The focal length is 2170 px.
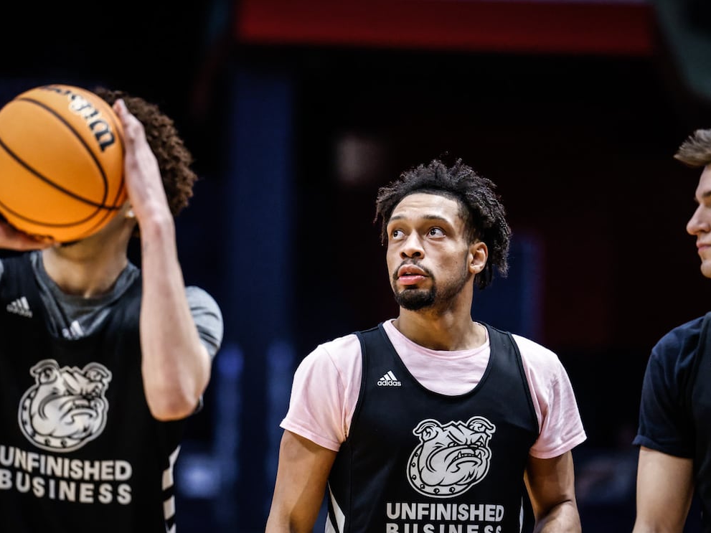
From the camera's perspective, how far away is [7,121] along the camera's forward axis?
6.35 metres

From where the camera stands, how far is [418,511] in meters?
6.72

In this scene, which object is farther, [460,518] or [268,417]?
[268,417]

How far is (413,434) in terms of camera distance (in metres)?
6.83

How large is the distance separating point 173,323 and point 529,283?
23.8m

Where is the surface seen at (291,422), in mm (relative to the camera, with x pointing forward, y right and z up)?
(6880, -202, -493)

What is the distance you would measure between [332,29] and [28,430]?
49.7 feet

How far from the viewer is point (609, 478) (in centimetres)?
2186

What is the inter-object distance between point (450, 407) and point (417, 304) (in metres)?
0.38

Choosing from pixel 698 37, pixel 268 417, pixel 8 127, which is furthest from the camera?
pixel 698 37

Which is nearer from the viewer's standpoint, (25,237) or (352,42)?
(25,237)

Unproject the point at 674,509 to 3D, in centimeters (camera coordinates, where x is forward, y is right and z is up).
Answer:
(710, 104, -80)

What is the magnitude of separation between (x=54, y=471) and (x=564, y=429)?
1.72 metres

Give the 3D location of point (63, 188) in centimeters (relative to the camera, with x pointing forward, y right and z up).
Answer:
(616, -83, 22)

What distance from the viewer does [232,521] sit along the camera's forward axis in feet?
68.7

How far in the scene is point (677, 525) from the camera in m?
7.13

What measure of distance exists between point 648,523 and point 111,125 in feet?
7.23

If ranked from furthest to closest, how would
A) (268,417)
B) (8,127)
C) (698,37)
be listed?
(698,37) > (268,417) > (8,127)

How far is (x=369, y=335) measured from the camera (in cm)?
726

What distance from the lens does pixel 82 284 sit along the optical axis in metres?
6.86

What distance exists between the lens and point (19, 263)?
695 cm

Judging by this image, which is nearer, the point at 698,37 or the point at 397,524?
the point at 397,524

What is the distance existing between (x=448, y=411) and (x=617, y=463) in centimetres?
1534
